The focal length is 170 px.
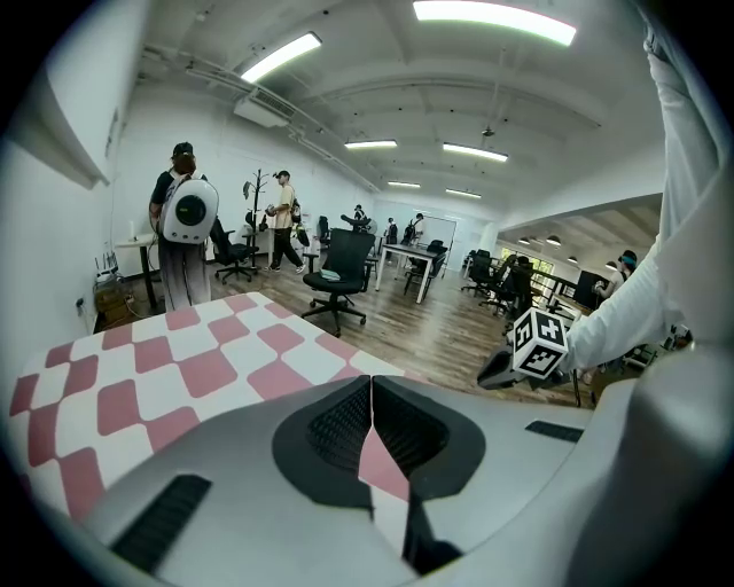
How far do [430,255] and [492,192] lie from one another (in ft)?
15.756

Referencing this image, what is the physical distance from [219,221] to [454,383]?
289.1 centimetres

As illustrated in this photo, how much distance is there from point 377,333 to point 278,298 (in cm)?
125.8

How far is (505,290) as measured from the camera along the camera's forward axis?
2694 mm

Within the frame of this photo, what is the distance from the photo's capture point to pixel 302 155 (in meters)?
3.456

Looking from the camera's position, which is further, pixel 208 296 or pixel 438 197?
pixel 438 197

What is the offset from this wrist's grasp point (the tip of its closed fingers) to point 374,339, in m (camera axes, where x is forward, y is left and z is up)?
(1.456, -0.051, -0.386)

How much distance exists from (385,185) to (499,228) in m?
4.200

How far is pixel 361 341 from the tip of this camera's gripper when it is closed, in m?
1.464

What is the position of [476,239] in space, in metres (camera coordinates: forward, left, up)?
(4.969, -3.528, 1.746)

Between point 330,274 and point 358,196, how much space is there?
5428mm

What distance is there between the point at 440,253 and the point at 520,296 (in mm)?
1434

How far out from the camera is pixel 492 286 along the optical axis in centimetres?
301.1

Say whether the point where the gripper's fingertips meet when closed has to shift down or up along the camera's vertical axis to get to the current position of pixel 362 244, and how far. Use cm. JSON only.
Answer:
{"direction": "up", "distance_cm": 57.4}

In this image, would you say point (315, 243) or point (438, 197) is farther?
point (438, 197)

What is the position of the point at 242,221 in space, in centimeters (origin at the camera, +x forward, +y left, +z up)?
(287.1, 250.3, 141.5)

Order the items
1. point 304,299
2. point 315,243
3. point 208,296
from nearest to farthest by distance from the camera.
point 208,296
point 304,299
point 315,243

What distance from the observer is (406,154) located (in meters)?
4.274

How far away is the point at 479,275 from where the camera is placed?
3.499 m

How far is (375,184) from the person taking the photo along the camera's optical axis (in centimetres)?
584.1

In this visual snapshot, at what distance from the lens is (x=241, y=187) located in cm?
256.8

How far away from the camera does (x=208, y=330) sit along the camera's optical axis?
0.279 m

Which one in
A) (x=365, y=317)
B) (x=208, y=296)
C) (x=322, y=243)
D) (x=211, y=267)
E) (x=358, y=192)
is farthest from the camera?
(x=358, y=192)

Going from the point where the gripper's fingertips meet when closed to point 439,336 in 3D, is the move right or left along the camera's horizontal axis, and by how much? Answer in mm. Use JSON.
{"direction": "right", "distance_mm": 796}

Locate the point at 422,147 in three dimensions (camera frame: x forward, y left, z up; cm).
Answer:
(368.9, -144.9, 386.9)

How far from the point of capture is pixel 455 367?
1370 millimetres
